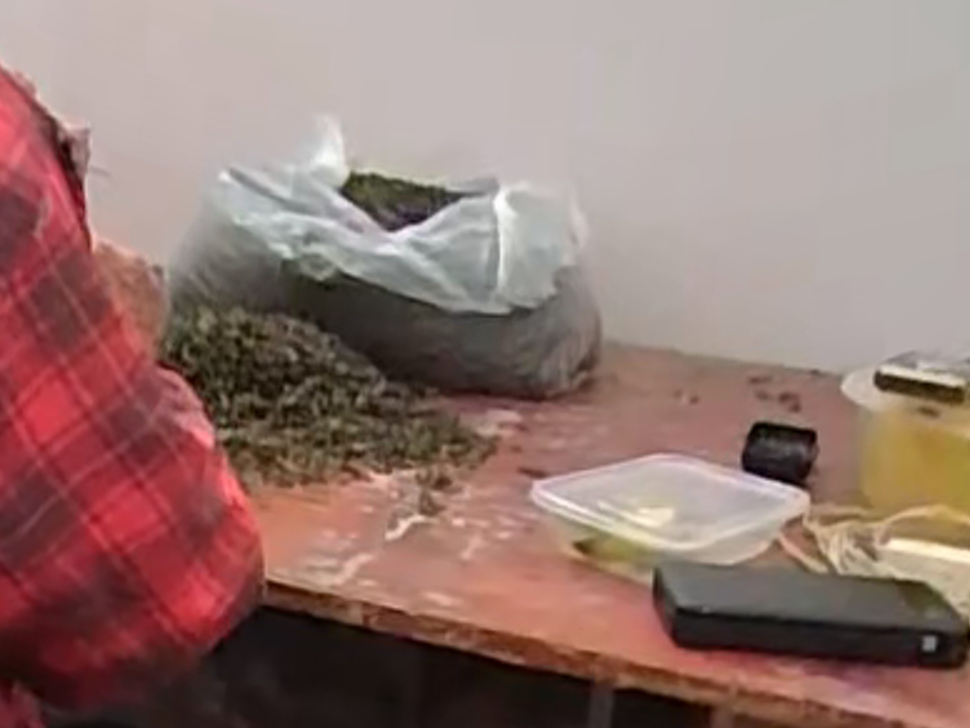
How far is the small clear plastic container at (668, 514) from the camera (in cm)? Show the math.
Endpoints: (528, 495), (808, 511)
Real size ≈ 17.2 cm
Apparent size = √((808 − 528)² + (511 − 495)²) = 280 px
Focal length ≈ 1430 px
Depth = focal length × real size / apparent size = 1430 × 17.2 / 280 = 87.8 cm
